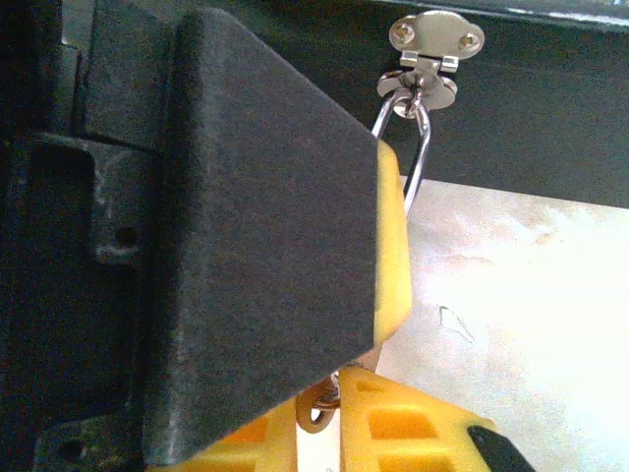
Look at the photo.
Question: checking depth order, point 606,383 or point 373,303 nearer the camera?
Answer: Point 373,303

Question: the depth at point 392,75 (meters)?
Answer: Roughly 0.112 meters

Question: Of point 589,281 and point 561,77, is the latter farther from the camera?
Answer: No

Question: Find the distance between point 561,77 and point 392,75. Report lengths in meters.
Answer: Roughly 0.046 meters

